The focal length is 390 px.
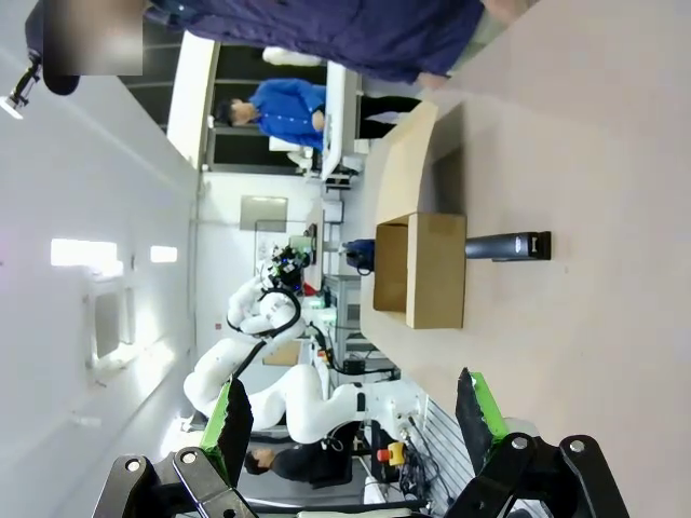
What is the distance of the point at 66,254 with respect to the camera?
2255mm

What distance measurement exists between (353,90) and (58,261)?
7.154ft

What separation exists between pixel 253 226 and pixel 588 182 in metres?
6.14

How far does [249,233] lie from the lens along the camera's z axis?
6.19 m

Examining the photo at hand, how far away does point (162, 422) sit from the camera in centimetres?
411.3

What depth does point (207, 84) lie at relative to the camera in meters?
5.70

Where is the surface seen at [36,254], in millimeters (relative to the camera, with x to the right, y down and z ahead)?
(-1905, -85, 1879)

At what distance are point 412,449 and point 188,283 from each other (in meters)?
5.47

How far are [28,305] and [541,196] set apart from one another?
8.358 feet

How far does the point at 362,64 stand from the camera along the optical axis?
70.7 cm

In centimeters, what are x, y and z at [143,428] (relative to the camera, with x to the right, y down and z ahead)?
(-210.9, 167.0, 346.4)

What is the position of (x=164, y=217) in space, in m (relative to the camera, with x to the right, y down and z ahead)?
(-2.287, -0.636, 4.565)

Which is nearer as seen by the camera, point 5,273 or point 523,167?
point 523,167

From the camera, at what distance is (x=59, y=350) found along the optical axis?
2109mm

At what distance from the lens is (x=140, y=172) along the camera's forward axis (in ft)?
11.91

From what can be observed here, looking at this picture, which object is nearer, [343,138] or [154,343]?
[343,138]

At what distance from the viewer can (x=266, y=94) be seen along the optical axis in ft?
8.03

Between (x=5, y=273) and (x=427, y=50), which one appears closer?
(x=427, y=50)

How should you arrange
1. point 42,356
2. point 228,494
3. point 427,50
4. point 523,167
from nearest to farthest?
point 228,494 < point 523,167 < point 427,50 < point 42,356

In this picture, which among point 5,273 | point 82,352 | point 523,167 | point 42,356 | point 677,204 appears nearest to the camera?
point 677,204

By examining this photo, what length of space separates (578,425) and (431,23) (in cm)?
66.5

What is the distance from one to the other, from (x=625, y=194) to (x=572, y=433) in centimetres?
24.6

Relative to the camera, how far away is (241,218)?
6.17 metres
